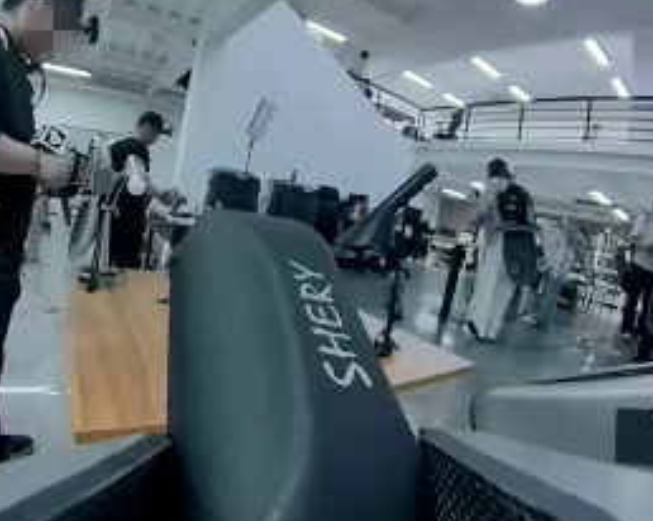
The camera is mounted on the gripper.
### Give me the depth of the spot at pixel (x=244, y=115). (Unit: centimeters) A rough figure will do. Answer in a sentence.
The distance between the camera and the spot at pixel (x=244, y=115) comes out to 400 cm.

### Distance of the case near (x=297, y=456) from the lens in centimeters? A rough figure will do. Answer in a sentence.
Measured from the camera, the case near (x=297, y=456) is 8 cm away.

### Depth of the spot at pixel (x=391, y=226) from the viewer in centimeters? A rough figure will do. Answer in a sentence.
The distance from the camera to the spot at pixel (x=391, y=226) is 95 cm.

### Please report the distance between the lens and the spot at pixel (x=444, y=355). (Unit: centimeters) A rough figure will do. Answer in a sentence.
The spot at pixel (x=444, y=355) appears at a camera distance of 109 cm.

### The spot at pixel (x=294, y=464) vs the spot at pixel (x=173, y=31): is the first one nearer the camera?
yep

